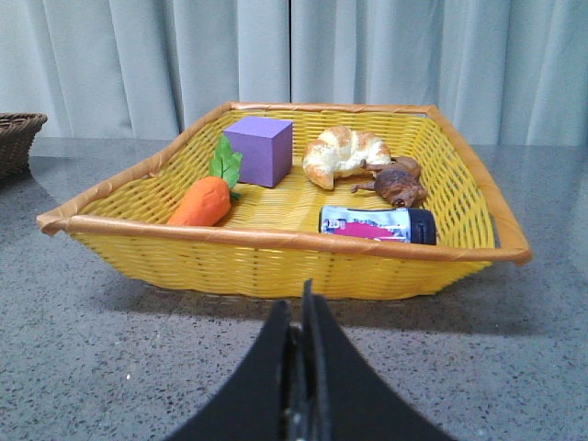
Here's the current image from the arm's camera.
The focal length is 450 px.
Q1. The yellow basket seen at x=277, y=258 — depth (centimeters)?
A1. About 26.6 cm from the camera.

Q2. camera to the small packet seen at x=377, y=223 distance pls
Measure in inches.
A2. 12.1 in from the camera.

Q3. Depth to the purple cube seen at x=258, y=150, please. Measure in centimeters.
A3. The camera is 49.0 cm from the purple cube seen at x=258, y=150.

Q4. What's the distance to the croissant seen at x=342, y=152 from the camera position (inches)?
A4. About 19.7 in from the camera.

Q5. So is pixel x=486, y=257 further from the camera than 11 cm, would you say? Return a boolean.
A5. True

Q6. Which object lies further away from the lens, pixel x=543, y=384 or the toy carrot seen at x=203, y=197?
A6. That's the toy carrot seen at x=203, y=197.

